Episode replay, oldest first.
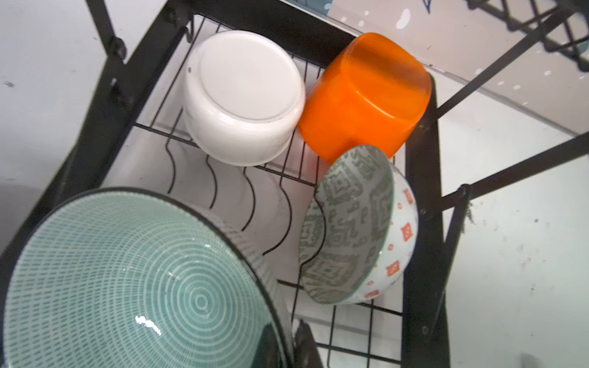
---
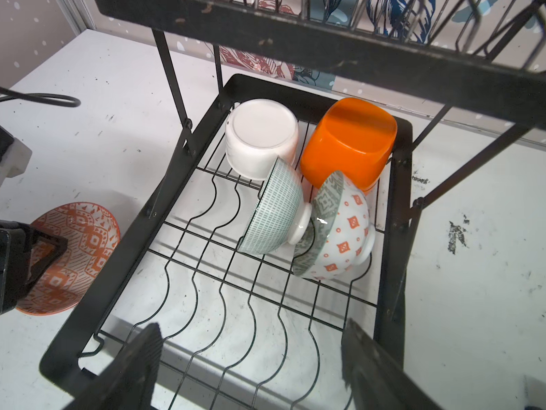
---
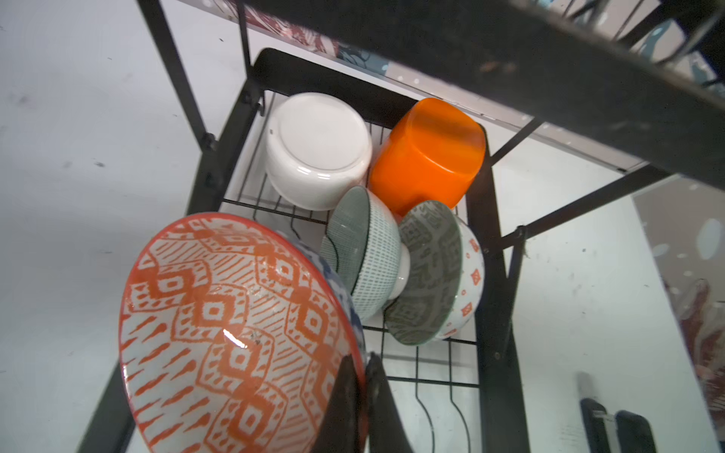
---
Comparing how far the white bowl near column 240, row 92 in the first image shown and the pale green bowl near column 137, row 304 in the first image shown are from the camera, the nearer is the pale green bowl.
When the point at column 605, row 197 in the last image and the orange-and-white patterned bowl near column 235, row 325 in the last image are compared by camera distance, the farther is the point at column 605, row 197 in the last image.
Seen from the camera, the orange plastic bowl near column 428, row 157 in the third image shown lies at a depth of 233 millimetres.
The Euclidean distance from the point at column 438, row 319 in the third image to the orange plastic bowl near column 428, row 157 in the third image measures 131 millimetres.
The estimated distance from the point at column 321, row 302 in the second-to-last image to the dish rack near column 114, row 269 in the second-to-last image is 234 millimetres.
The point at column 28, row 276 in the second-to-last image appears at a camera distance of 197 millimetres.
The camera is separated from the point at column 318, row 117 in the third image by 245 millimetres.
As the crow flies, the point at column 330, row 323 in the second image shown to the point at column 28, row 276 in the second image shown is 313 millimetres.
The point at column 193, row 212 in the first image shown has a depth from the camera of 80 millimetres.
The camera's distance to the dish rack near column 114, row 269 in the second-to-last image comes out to 228 millimetres.
